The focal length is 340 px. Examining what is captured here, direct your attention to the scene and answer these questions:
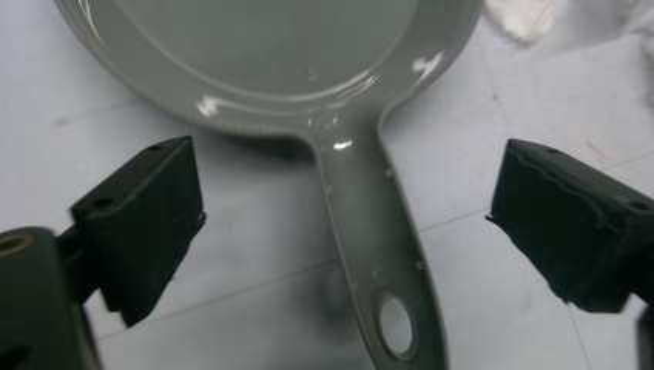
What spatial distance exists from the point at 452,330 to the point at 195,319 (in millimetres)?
110

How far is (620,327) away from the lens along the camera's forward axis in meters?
0.155

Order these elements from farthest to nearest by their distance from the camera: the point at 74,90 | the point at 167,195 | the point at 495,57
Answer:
1. the point at 495,57
2. the point at 74,90
3. the point at 167,195

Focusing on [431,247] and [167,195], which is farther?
[431,247]

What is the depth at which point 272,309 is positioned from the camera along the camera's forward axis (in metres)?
0.140

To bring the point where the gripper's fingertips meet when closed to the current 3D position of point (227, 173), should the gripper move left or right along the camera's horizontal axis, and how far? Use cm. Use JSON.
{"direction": "left", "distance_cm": 4.7}

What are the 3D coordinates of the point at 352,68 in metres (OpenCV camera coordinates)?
(0.011, -0.052, 0.150)

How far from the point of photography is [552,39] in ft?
0.532

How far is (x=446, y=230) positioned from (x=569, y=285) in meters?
0.077

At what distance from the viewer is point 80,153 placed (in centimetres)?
13.6

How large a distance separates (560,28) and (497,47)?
3.5 centimetres

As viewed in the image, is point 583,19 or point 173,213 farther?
point 583,19

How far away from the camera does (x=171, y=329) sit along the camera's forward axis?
0.135 meters

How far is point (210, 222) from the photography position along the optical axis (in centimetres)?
14.0

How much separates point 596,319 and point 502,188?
4.62 inches

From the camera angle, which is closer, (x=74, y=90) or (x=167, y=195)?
(x=167, y=195)

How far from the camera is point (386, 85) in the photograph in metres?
0.148

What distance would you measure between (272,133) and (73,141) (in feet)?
0.271

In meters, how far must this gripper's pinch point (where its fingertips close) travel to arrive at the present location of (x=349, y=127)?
0.029

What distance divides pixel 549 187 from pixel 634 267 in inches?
0.83

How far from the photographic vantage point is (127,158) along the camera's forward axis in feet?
0.453

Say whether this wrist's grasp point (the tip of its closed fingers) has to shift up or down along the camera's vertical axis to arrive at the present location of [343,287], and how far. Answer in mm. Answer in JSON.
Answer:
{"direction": "down", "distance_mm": 49}

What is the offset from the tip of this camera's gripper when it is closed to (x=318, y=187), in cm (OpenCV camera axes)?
(-0.8, 0.6, 3.8)

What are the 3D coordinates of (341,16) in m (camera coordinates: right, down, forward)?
(0.007, -0.077, 0.152)

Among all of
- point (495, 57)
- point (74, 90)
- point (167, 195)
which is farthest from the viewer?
point (495, 57)

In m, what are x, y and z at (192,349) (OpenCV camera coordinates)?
(-0.055, 0.067, 0.135)

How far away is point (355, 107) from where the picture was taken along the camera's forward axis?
136 mm
